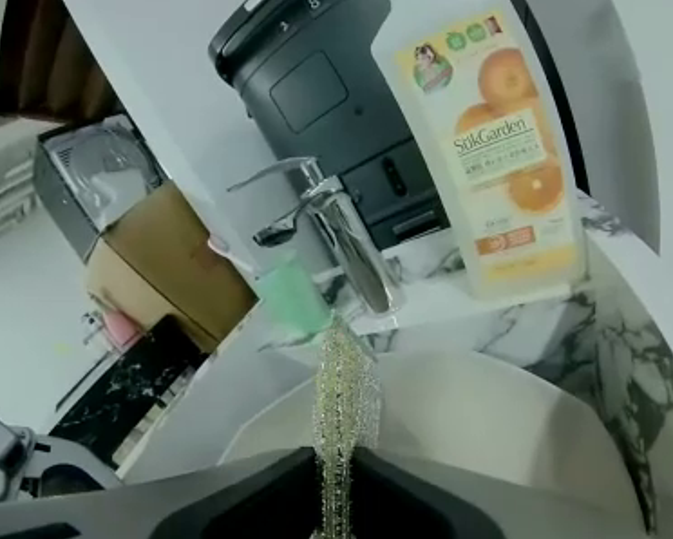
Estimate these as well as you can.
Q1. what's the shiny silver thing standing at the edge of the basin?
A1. it's a chrome faucet with a lever handle.

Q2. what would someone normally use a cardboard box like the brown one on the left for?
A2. it's normally used for storing or shipping things.

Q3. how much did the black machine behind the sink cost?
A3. can't tell from the photo

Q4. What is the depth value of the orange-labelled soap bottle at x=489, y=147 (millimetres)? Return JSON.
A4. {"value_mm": 163}

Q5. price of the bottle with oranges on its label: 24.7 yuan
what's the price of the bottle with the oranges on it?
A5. 24.7 yuan

